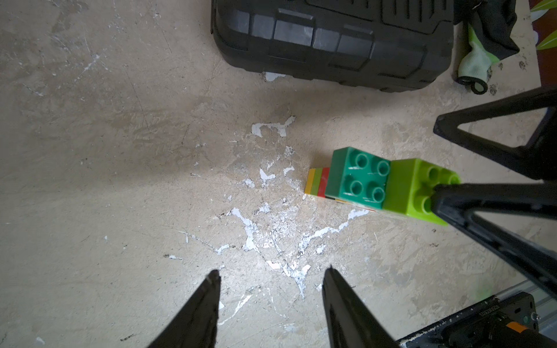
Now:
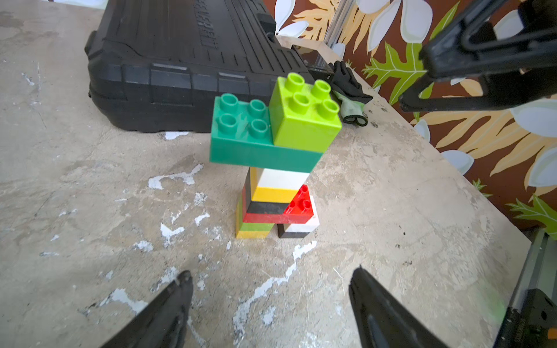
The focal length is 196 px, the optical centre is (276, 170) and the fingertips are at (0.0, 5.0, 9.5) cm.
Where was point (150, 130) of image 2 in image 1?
[254, 70]
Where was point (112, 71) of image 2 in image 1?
[241, 21]
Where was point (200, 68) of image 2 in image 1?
[325, 15]
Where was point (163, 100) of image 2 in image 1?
[279, 54]
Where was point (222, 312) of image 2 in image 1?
[293, 239]
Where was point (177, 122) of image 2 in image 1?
[282, 70]
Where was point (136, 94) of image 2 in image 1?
[256, 47]
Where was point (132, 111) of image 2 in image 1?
[248, 59]
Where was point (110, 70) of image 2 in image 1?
[240, 19]
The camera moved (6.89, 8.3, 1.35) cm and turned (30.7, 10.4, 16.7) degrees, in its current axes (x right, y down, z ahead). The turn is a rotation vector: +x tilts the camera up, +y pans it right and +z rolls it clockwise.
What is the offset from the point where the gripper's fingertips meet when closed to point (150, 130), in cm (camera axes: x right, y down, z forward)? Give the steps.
Same point in image 1: (254, 70)
Lens distortion: small
With the camera's turn undone = (254, 70) rotated by (-30.7, -10.4, -16.7) degrees = (209, 195)
Shift in y = 195 − 130 = 65 px
Pixels from centre = 195 − 170 = 25 px
Depth = (focal length × move down − pixels from centre × move ahead) ÷ shift = (196 × 8.3 − 25 × 1.35) ÷ 65 = (1626.8 − 33.75) ÷ 65 = 1593.05 ÷ 65 = 24.5 cm
Right of the camera ≈ -15.8 cm
Down from the camera ≈ -4.7 cm
Offset = (right, down, depth) − fingertips = (-15.8, -4.7, 24.5) − (0.0, 5.0, 9.5) = (-15.8, -9.7, 15.0) cm
Between the fingers? no
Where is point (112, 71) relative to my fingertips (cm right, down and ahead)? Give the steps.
Same point in image 1: (241, 21)
Lens distortion: small
With the camera's turn undone = (241, 21) rotated by (-30.7, -10.4, -16.7) degrees = (191, 160)
Shift in y = 160 − 71 = 89 px
Pixels from centre = 160 − 170 = -10 px
Depth = (focal length × move down − pixels from centre × move ahead) ÷ shift = (196 × 8.3 − (-10) × 1.35) ÷ 89 = (1626.8 − (-13.5)) ÷ 89 = 1640.3 ÷ 89 = 18.4 cm
Right of the camera ≈ -15.4 cm
Down from the camera ≈ -8.8 cm
Offset = (right, down, depth) − fingertips = (-15.4, -8.8, 18.4) − (0.0, 5.0, 9.5) = (-15.4, -13.8, 8.9) cm
Between the fingers? no
